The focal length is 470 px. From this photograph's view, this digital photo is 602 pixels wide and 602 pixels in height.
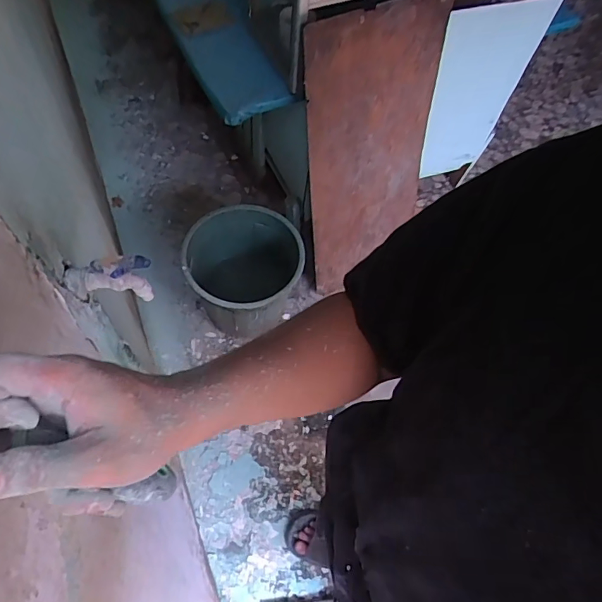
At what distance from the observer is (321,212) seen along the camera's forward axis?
1405 mm

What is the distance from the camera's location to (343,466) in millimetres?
624

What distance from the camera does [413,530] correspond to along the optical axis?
34.7 cm

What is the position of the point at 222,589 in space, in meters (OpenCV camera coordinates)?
(-0.218, 0.793, 1.297)

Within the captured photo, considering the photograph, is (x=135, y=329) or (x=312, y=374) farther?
(x=135, y=329)

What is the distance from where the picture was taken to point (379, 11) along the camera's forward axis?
3.394 ft

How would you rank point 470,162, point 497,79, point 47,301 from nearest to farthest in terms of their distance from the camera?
1. point 47,301
2. point 497,79
3. point 470,162

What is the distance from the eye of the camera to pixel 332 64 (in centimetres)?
109.6

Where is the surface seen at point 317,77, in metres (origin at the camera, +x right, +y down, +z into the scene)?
(0.039, -0.526, 1.096)

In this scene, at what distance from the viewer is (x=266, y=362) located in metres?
0.336

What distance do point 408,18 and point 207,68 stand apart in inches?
19.23

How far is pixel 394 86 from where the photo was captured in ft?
3.996

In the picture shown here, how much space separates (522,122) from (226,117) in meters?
1.693

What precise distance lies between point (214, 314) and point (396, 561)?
4.150ft

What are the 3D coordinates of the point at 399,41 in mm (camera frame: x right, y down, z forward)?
(236, -625, 1124)

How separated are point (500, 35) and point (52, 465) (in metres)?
1.494

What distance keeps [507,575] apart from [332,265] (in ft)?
4.527

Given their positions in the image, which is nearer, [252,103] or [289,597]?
[252,103]

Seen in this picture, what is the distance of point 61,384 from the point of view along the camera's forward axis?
229 mm

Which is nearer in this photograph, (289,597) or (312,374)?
(312,374)

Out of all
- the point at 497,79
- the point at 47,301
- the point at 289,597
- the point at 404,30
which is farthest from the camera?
the point at 497,79

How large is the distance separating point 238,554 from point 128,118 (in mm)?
1799

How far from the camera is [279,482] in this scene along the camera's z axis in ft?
4.580
